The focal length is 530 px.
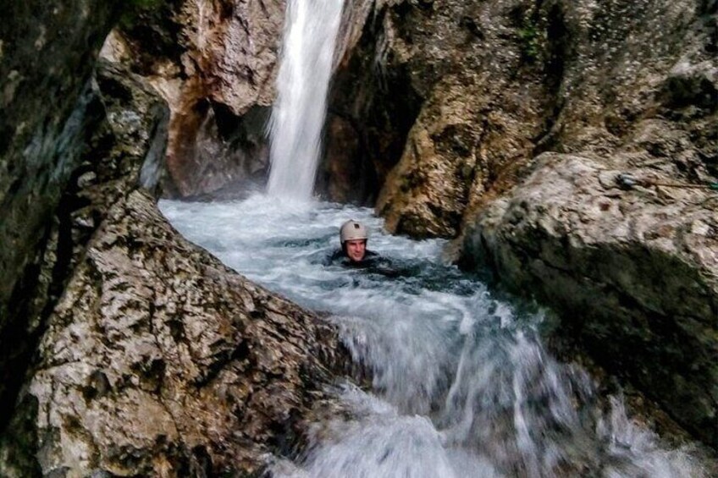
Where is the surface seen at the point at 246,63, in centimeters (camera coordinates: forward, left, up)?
(1271, 271, 426)

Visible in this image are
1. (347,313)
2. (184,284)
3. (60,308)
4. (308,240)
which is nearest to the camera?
(60,308)

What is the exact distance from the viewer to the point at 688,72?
5.74 m

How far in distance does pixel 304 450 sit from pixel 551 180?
3.43 meters

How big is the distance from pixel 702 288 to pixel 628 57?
449 cm

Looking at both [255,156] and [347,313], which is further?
[255,156]

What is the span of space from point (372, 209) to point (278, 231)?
2419 mm

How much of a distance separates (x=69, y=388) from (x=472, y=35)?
848 centimetres

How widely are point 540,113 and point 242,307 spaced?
6112 millimetres

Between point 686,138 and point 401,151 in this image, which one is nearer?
point 686,138

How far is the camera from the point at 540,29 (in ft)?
28.4

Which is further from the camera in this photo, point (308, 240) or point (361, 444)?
point (308, 240)

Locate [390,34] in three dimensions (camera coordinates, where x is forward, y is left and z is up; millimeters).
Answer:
(9836, -594, 3836)

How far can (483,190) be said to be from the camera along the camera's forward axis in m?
8.09

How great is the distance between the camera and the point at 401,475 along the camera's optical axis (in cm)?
348

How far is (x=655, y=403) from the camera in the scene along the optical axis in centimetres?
402

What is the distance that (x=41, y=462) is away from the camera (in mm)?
2688

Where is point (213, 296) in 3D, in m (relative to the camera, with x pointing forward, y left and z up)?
(4.05, 1.12, -0.44)

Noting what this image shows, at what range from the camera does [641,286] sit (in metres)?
3.95

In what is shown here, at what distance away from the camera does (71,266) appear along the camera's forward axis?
345 centimetres

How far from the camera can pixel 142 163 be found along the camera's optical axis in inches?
177

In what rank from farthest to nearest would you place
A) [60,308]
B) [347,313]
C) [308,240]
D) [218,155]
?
[218,155], [308,240], [347,313], [60,308]

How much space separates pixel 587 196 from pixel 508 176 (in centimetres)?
331
